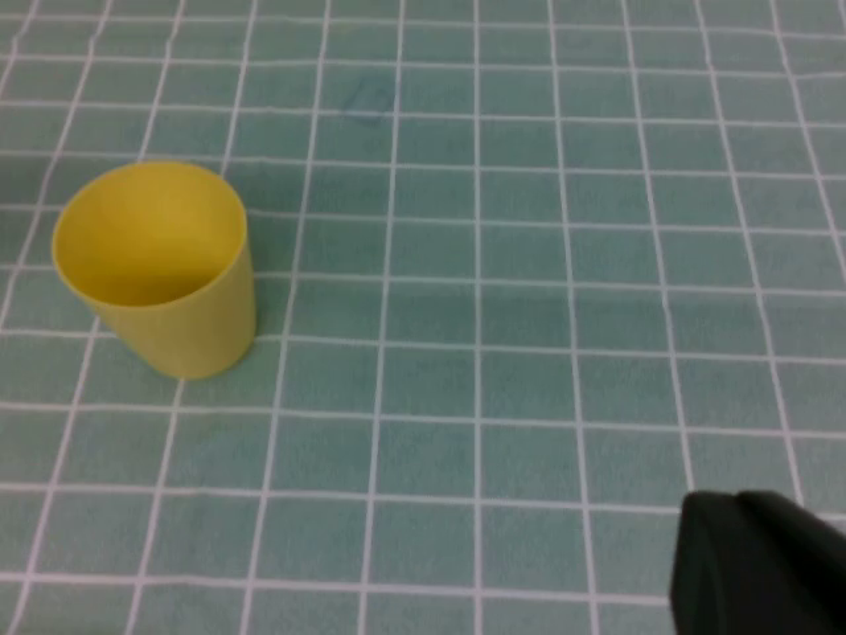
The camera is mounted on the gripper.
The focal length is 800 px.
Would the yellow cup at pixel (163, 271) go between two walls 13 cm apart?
Yes.

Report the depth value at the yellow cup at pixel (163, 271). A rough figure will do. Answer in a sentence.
From the viewpoint of this photo, the yellow cup at pixel (163, 271) is 0.40 m away.

